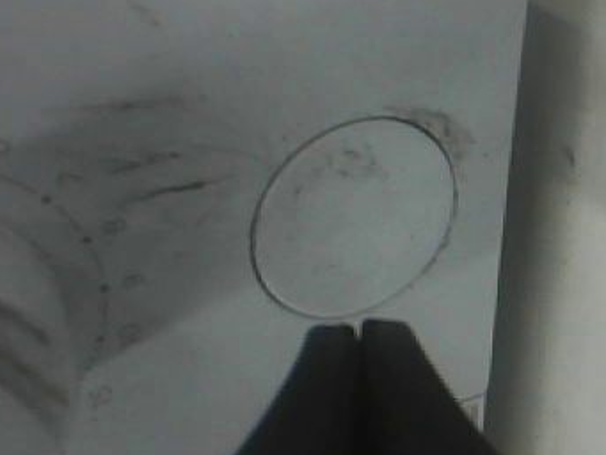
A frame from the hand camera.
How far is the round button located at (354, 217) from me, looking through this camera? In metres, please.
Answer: roughly 0.137 m
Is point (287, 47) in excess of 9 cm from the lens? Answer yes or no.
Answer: yes
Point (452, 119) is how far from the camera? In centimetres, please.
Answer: roughly 13.6 cm
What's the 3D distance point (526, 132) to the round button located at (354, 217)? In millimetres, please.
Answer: roughly 51 mm
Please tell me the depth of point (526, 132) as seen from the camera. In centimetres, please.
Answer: roughly 17.0 cm
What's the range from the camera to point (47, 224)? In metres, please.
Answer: roughly 0.117 m
